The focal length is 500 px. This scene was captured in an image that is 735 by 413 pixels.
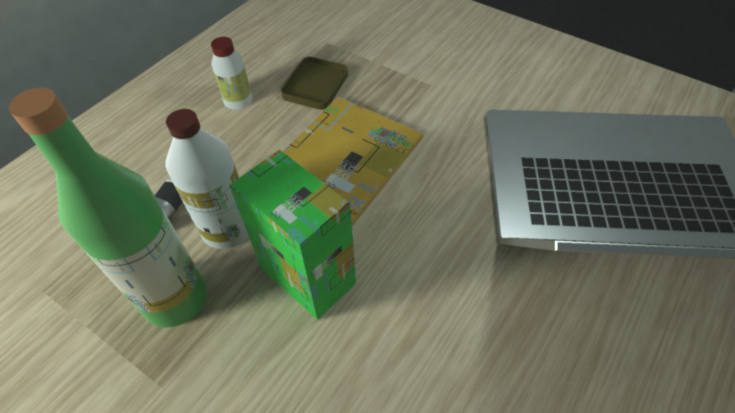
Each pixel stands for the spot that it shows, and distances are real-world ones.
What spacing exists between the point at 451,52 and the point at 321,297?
1.683 feet

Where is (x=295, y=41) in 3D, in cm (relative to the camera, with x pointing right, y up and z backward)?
(-12.5, 28.8, -87.7)

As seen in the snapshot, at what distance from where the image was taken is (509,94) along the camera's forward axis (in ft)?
2.584

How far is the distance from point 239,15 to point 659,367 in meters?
0.851

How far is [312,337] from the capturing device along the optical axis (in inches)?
21.99

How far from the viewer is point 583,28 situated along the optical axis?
2.453 m

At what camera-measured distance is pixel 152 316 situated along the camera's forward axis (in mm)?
545

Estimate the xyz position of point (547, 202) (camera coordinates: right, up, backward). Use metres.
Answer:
(0.231, 0.005, -0.646)

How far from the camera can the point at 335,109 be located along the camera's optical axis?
29.93 inches

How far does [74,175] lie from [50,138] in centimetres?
3.9

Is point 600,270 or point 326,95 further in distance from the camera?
point 326,95

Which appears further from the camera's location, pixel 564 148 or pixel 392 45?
pixel 392 45

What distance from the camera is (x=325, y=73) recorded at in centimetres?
82.0

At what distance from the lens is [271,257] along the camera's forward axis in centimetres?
53.9

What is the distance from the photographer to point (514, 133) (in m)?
0.722

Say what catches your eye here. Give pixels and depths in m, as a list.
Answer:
- bottle (114, 216): 0.415 m
- laptop (614, 182): 0.664 m
- box (298, 231): 0.449 m

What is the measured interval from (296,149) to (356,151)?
0.085 meters

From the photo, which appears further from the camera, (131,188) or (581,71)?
(581,71)
